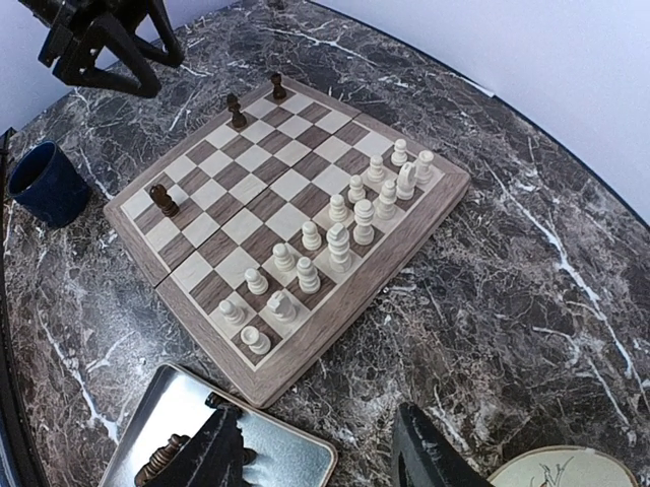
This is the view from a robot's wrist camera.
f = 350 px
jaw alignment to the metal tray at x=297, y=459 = Left by 2 centimeters, down by 16 centimeters.
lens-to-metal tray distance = 23 centimeters.
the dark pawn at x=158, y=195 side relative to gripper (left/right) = Left.
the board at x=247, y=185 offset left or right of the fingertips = Left by 7 centimeters.
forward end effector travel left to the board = 27 centimeters.
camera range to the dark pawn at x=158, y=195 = 31 centimeters.
